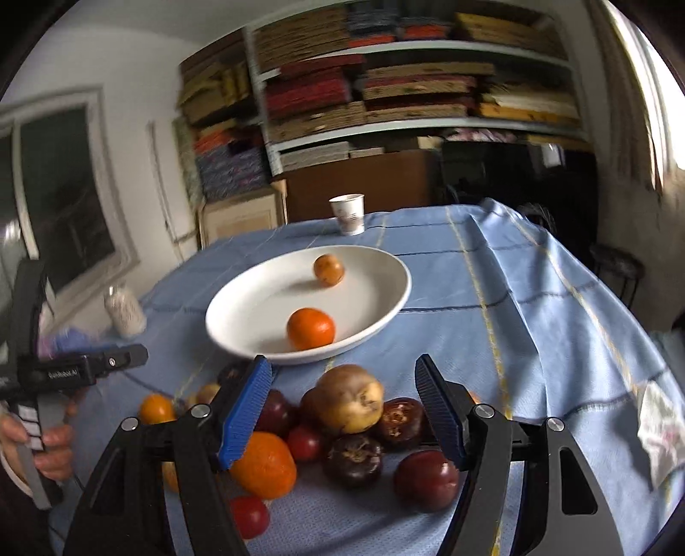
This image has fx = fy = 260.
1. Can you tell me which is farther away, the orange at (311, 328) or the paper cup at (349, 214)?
the paper cup
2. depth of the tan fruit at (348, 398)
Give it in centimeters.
14.9cm
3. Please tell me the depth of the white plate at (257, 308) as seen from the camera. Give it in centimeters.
35.3cm
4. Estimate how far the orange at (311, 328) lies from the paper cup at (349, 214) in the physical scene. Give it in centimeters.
38.6cm
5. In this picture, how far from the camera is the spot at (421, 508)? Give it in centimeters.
10.4cm
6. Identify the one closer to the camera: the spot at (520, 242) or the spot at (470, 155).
the spot at (520, 242)
